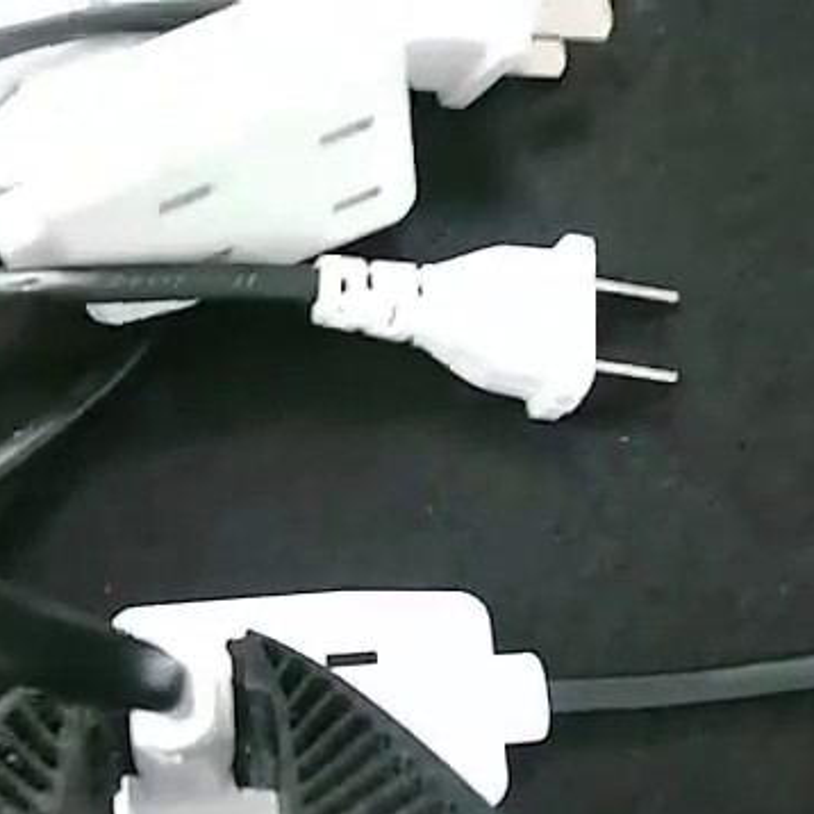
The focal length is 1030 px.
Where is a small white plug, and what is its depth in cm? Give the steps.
Pixel: (503, 317)
Endpoints: (489, 248), (501, 393)
Span in pixels = √((501 − 489)² + (393 − 248)²) = 145 px
Real span ≈ 2.0 cm
Depth = focal length × real span / span in pixels = 1030 × 2.0 / 145 = 14.2 cm
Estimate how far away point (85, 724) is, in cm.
11.4
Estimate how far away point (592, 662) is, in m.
0.14
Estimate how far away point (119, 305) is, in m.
0.14
